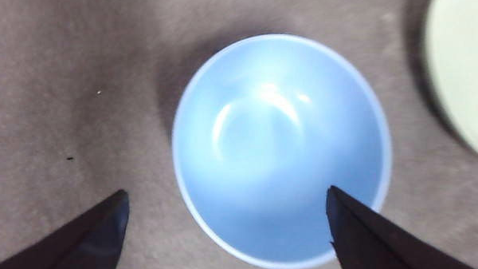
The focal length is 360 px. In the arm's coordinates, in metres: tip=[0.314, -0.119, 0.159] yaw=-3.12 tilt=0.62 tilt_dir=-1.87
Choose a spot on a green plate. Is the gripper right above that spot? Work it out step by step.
Green plate: at (452, 17)
Where the gripper would land: (197, 197)
Error right in the image ≈ 0.225 m
Error up in the image ≈ 0.152 m
Image right, in the arm's axes = (cos(yaw), sin(yaw)) = (cos(-3.12), sin(-3.12)) = (-1.000, -0.022)
Image up, in the arm's axes = (-sin(yaw), cos(yaw)) = (0.022, -1.000)
Move = error right · image right + error up · image up = 0.225 · (-1.000, -0.022) + 0.152 · (0.022, -1.000) = (-0.222, -0.157) m
Goal = tip + move = (0.314, -0.119) + (-0.222, -0.157) = (0.092, -0.276) m
Length of the move = √((-0.222)² + (-0.157)²) = 0.272 m
Lined up (within 0.02 m)? 0.272 ≥ 0.02, so no
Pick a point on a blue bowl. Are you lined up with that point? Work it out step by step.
Blue bowl: at (280, 122)
Where the gripper would land: (197, 197)
Error right in the image ≈ 0.064 m
Error up in the image ≈ 0.053 m
Image right, in the arm's axes = (cos(yaw), sin(yaw)) = (cos(-3.12), sin(-3.12)) = (-1.000, -0.022)
Image up, in the arm's axes = (-sin(yaw), cos(yaw)) = (0.022, -1.000)
Move = error right · image right + error up · image up = 0.064 · (-1.000, -0.022) + 0.053 · (0.022, -1.000) = (-0.063, -0.054) m
Goal = tip + move = (0.314, -0.119) + (-0.063, -0.054) = (0.251, -0.173) m
Length of the move = √((-0.063)² + (-0.054)²) = 0.083 m
Lined up (within 0.02 m)? 0.083 ≥ 0.02, so no
